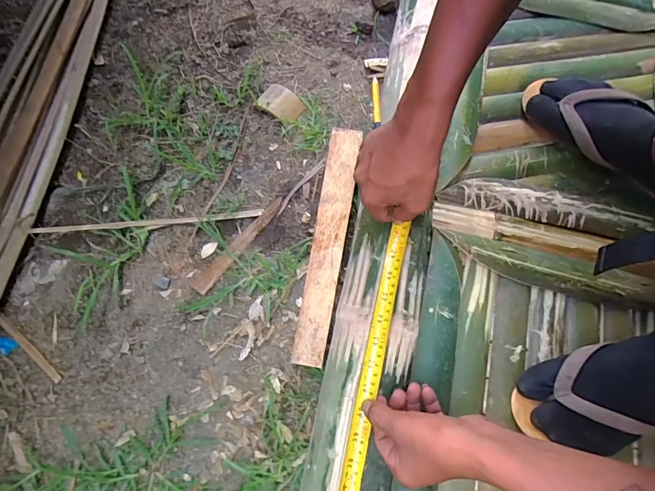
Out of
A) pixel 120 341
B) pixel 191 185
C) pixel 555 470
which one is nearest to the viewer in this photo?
pixel 555 470

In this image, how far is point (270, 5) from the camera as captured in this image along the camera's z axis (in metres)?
0.682

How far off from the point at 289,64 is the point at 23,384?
2.076ft

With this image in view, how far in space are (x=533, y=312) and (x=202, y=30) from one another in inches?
27.42

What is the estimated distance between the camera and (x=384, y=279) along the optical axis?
44.4 centimetres

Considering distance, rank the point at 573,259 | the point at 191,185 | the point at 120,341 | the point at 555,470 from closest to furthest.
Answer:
the point at 555,470 → the point at 573,259 → the point at 120,341 → the point at 191,185

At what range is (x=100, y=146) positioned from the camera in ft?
2.055

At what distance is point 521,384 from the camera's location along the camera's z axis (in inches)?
17.03

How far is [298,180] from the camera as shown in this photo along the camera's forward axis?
0.606m

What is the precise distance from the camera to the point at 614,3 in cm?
59.6

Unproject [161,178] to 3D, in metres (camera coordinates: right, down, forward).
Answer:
(-0.266, -0.108, 0.612)

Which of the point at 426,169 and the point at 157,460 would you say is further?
the point at 157,460

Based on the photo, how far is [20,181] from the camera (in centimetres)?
57.3

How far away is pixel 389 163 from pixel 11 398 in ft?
1.956

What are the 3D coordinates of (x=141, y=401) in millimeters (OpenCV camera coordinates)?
(-256, 215, 523)

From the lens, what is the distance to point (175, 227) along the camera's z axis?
57.9cm

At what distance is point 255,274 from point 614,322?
1.563 ft

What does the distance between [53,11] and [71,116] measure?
0.177 metres

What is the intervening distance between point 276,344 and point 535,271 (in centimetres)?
35.3

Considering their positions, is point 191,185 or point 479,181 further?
point 191,185

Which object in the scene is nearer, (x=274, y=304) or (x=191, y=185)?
(x=274, y=304)

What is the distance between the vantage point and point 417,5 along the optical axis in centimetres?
56.2

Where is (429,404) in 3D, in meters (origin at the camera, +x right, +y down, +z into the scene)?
(0.107, 0.167, 0.399)
